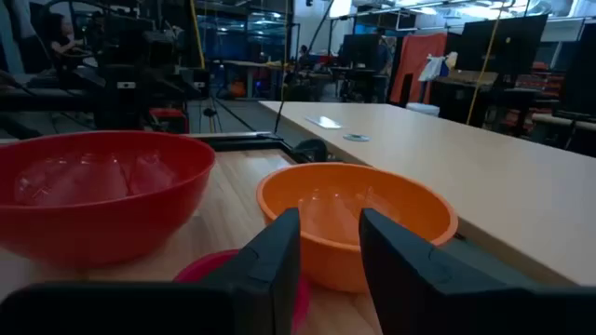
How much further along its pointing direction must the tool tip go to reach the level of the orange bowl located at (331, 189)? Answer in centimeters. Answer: I'd say 31 cm.
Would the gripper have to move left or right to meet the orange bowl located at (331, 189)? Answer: Easy: right.
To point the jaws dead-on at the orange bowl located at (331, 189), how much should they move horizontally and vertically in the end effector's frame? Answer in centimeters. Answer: You'd move 4 cm to the right and 13 cm down.
